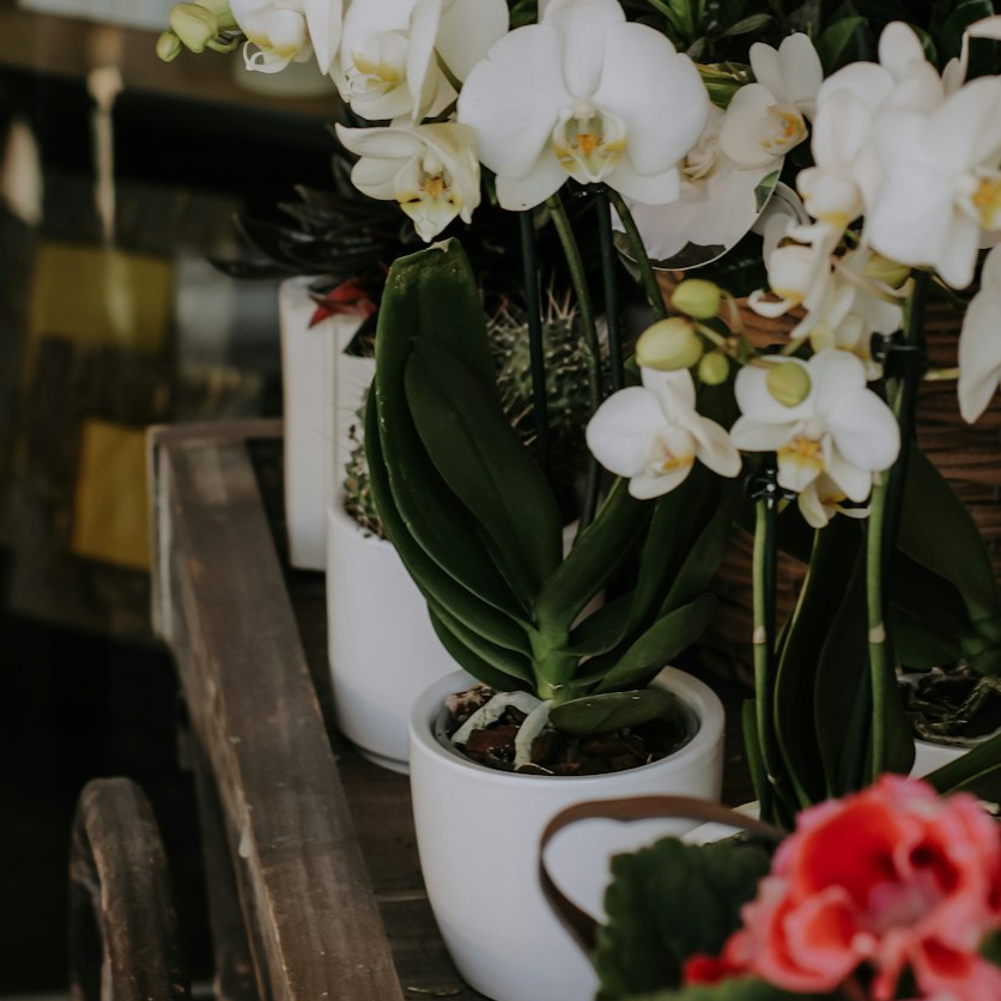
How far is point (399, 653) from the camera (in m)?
2.00
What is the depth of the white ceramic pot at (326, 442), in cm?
219.2
